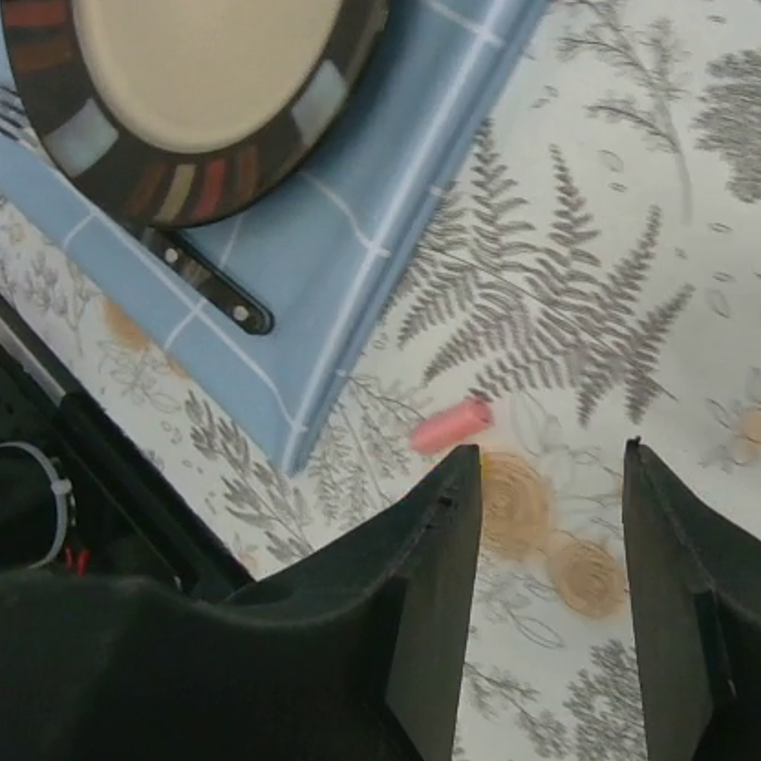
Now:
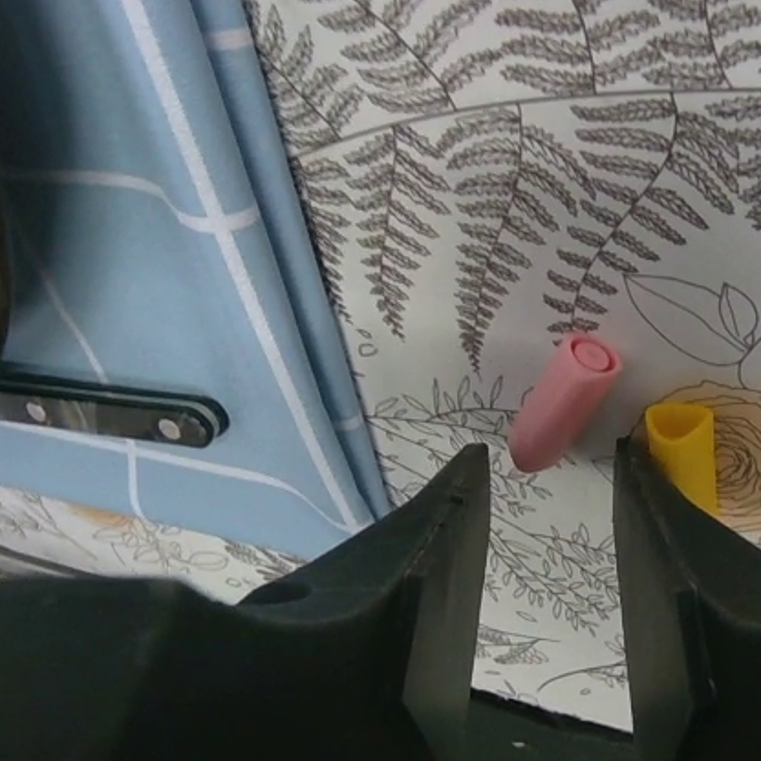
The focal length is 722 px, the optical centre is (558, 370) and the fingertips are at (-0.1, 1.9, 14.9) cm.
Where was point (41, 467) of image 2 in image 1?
[129, 283]
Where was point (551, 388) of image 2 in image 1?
[450, 417]
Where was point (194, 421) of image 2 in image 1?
[258, 319]
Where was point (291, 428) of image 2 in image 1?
[312, 357]
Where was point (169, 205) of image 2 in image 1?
[353, 224]
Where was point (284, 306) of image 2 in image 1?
[365, 300]
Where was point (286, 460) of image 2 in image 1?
[287, 370]
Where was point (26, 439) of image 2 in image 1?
[136, 263]
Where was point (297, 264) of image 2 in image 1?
[383, 286]
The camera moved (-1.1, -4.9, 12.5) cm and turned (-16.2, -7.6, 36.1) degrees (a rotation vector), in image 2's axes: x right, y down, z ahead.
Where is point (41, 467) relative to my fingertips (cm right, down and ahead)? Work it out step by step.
In image 1: (129, 283)
Lens distortion: small
With the camera's turn undone = (129, 283) rotated by (16.2, 7.6, -36.1) degrees = (206, 329)
Parallax in x = 206 - 41 = 165 px
Pixels from centre = 206 - 558 = -352 px
Depth = (focal length * move right - pixels from centre * move ahead) / parallax = (722 * (-1.1) - (-352) * 12.5) / 165 = (-794.2 - (-4400)) / 165 = 3605.8 / 165 = 21.9 cm
Right of the camera: about -15.9 cm
Down from the camera: about 3.0 cm
From the fingertips = (right, down, depth) - fingertips = (-15.9, 3.0, 21.9) - (-0.1, 1.9, 14.9) = (-15.8, 1.1, 7.0) cm
Between the fingers? no
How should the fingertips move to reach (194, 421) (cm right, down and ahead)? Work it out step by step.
In image 1: (258, 319)
Lens distortion: small
With the camera's turn undone = (258, 319) rotated by (16.2, 7.6, -36.1) degrees = (319, 284)
Parallax in y = 284 - 421 = -137 px
Pixels from centre = 284 - 370 = -86 px
Depth = (focal length * move down - pixels from centre * move ahead) / parallax = (722 * (-4.9) - (-86) * 12.5) / (-137) = (-3537.8 - (-1075)) / (-137) = -2462.8 / (-137) = 18.0 cm
Right of the camera = (x - centre x) * depth / focal length = (194 - 558) * 18.0 / 722 = -9.1 cm
Down from the camera = (y - centre y) * depth / focal length = (421 - 370) * 18.0 / 722 = 1.3 cm
From the fingertips = (right, down, depth) - fingertips = (-9.1, 1.3, 18.0) - (-0.1, 1.9, 14.9) = (-9.0, -0.6, 3.1) cm
Between the fingers? no
